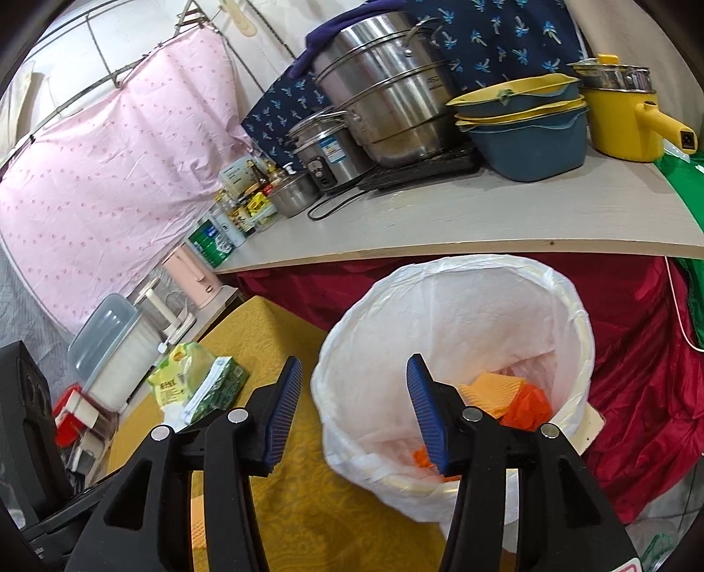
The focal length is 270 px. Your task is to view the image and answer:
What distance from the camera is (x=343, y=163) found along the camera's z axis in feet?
2.37

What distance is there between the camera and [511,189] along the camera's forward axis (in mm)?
330

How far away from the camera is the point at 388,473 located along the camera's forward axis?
0.16 m

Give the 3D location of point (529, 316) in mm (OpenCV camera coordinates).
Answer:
(194, 23, 257)

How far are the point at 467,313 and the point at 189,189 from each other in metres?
1.24

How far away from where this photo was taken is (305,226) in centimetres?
71.1

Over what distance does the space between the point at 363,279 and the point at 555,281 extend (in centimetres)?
47.2

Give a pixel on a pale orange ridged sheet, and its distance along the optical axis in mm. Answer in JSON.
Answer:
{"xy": [505, 396], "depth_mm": 273}

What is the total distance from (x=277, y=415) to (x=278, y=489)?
195 mm

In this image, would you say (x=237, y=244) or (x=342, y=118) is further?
(x=237, y=244)

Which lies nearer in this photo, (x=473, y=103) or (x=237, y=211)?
(x=473, y=103)

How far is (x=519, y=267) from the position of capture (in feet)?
0.78

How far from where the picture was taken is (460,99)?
0.37 m

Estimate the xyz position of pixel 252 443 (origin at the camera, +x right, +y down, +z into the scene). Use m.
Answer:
(-0.030, 0.044, 0.068)

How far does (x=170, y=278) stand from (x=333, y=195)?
74.4 centimetres

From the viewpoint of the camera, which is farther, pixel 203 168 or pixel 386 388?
pixel 203 168

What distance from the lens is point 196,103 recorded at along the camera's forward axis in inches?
34.92

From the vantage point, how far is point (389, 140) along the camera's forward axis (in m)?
0.47
